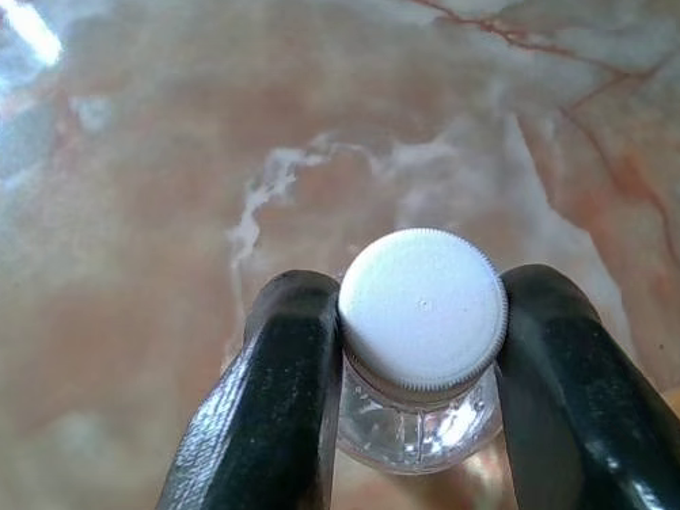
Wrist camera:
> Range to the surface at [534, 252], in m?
0.240 metres
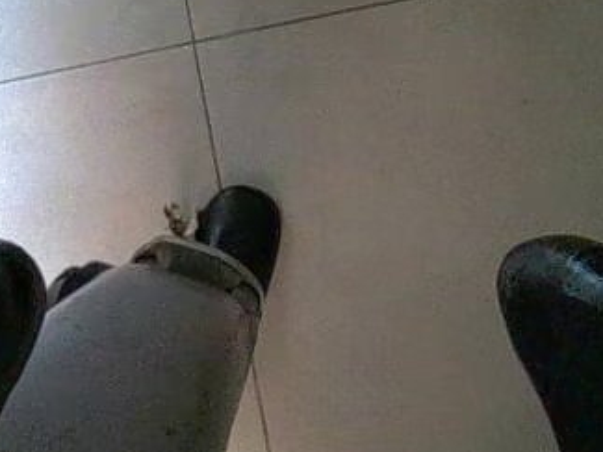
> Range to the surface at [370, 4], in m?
0.593 metres
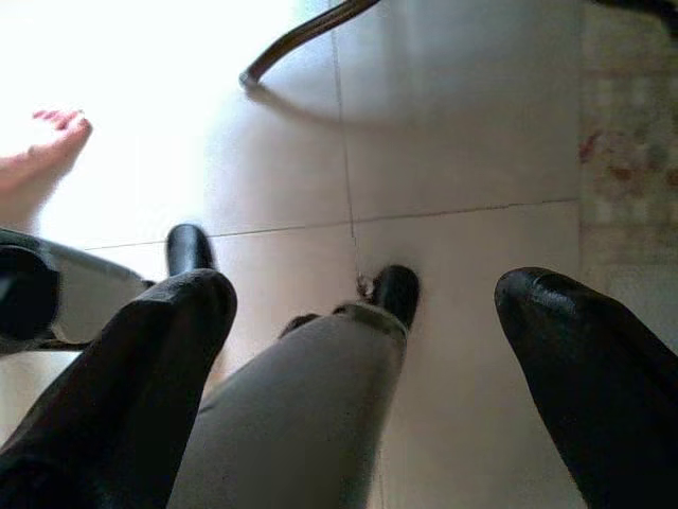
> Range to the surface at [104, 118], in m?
0.638 metres
